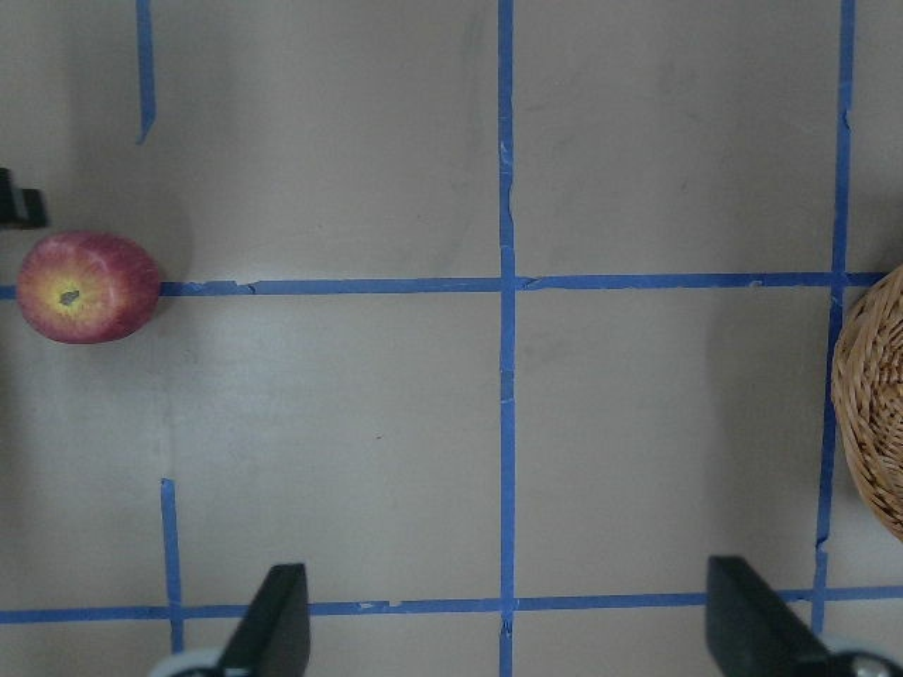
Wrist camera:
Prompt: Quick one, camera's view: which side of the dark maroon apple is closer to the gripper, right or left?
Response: Right.

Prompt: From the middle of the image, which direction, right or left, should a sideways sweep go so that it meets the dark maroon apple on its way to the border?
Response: Left.

